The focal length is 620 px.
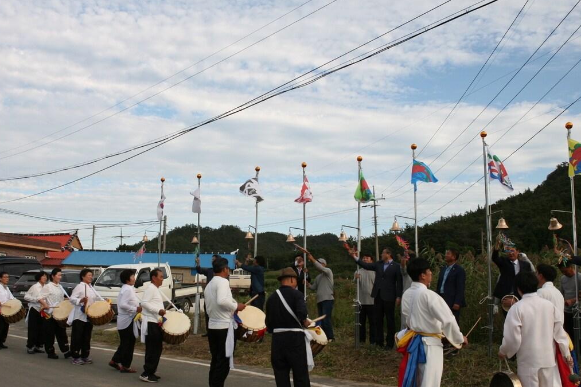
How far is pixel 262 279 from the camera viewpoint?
520 inches

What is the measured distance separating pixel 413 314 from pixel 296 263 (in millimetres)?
7275

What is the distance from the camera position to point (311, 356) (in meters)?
7.72

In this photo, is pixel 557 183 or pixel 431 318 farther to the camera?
pixel 557 183

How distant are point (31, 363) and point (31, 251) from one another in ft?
146

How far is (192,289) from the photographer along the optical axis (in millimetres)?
23115

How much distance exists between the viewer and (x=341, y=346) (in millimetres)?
12044

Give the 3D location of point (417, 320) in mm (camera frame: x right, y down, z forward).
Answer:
(1365, 1379, 6736)

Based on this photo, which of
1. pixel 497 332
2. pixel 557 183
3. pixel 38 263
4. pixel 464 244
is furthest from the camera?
pixel 557 183

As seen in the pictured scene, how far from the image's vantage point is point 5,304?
1337 centimetres

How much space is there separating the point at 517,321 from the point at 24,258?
24253 millimetres

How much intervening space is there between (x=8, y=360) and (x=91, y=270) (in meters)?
2.24

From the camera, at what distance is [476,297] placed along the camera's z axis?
12.6 meters

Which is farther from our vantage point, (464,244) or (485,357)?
(464,244)

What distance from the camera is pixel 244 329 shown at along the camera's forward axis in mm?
9293

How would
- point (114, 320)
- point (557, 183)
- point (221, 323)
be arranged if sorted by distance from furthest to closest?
point (557, 183) → point (114, 320) → point (221, 323)

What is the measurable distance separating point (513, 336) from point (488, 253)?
4418 mm

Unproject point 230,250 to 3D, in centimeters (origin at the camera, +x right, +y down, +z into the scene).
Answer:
(-681, 648, 6996)

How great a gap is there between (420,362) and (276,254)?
5214 centimetres

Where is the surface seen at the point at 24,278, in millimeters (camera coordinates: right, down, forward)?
(-9592, 3068, 21758)

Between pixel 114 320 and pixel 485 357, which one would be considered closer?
pixel 485 357

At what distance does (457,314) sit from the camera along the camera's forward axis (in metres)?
11.2

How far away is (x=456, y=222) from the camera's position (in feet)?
128
